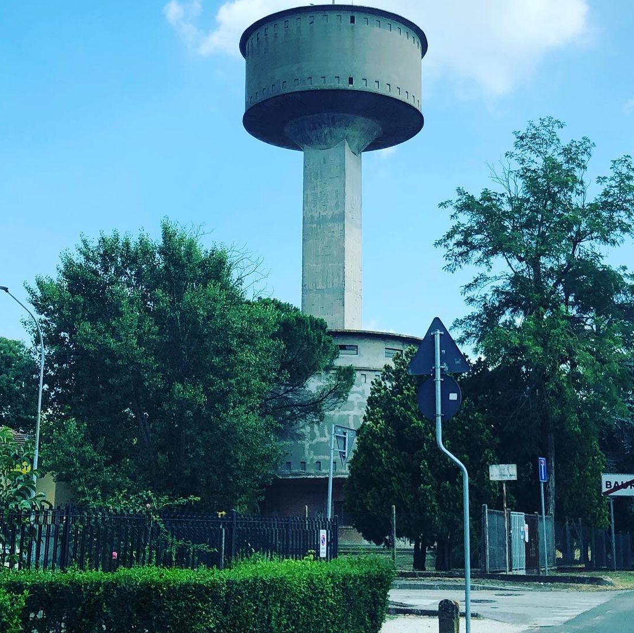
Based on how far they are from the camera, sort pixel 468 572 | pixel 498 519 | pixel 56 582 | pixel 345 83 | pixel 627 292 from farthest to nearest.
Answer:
pixel 345 83 → pixel 627 292 → pixel 498 519 → pixel 468 572 → pixel 56 582

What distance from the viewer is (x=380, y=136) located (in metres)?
60.2

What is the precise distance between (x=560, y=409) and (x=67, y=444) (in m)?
18.1

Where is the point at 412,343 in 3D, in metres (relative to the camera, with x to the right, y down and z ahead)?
(5.77, 1.62, 58.67)

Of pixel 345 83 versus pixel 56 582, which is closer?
pixel 56 582

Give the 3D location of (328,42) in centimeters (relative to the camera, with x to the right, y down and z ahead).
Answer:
(65, -1532, 5408)

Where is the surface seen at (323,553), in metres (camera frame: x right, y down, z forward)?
(0.09, 3.38, 13.98)

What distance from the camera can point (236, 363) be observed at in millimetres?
38882

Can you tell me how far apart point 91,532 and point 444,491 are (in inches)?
893

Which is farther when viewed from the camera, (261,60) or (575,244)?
(261,60)

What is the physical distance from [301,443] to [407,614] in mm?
39091

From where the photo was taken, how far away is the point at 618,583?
27.1m

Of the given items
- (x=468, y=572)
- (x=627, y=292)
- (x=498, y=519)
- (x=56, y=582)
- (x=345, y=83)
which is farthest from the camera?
(x=345, y=83)

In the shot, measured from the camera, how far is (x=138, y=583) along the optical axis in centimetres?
1000

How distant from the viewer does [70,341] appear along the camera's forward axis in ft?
133

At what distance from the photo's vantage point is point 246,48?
5847 centimetres

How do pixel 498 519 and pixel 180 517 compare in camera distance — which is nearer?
pixel 180 517

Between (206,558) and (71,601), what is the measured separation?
1992 mm

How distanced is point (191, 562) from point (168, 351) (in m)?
27.5

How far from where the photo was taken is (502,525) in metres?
29.0

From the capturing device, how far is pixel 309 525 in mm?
13921

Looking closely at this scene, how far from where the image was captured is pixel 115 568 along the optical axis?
11.4 meters

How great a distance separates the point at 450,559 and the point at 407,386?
621 cm
